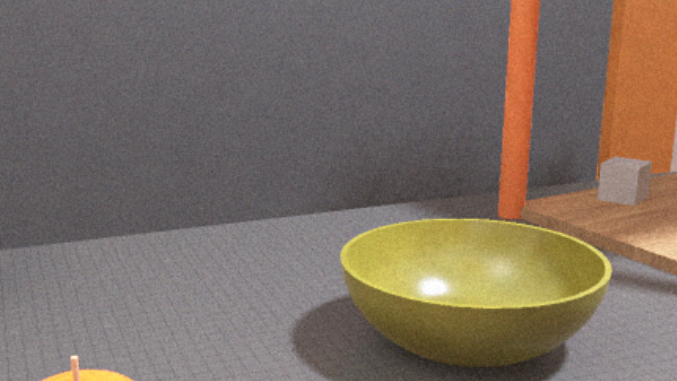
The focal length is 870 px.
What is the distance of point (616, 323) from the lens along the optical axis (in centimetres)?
51.7

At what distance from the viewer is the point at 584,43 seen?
3.457ft

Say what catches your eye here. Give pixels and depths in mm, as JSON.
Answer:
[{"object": "bowl", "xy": [474, 277], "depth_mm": 538}, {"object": "block", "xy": [624, 180], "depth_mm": 720}]

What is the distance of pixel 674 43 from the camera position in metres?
2.716

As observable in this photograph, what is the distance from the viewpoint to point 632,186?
717 mm

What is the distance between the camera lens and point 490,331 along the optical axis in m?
0.415

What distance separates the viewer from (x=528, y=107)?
2.282 ft
